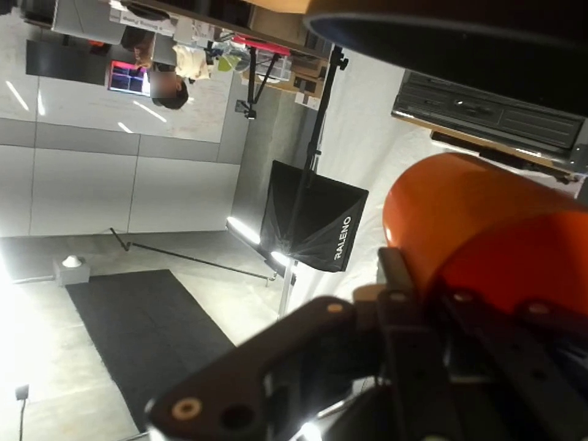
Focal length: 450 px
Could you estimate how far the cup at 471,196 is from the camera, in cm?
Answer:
Around 14.7 cm
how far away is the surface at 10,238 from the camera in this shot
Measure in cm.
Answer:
Around 481.0 cm
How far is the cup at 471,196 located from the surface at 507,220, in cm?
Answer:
Around 2.1 cm
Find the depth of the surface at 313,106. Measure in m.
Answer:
Around 2.852 m
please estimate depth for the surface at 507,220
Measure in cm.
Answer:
Around 12.8 cm
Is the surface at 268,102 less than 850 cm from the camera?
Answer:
Yes
